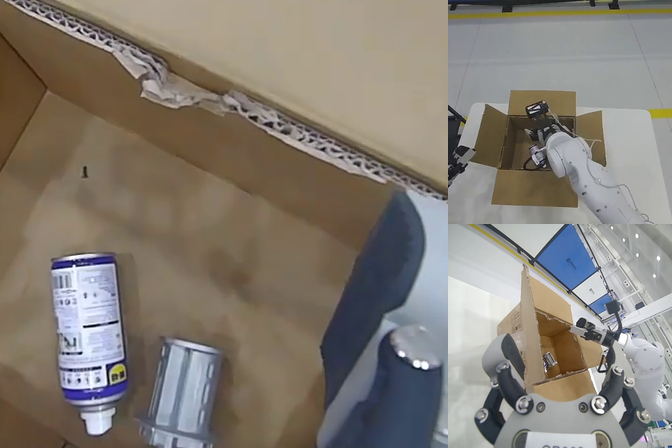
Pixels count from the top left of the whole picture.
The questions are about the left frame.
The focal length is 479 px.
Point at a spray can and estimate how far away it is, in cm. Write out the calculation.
Pixel: (88, 336)
Edges: (84, 253), (97, 435)
Size in pixels = sqrt((97 - 84)^2 + (435 - 253)^2) = 182 px
Real size ≈ 11.4 cm
Depth = focal length * real size / size in pixels = 479 * 11.4 / 182 = 30.0 cm
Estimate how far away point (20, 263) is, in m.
0.349
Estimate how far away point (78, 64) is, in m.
0.262
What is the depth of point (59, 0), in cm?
21.4
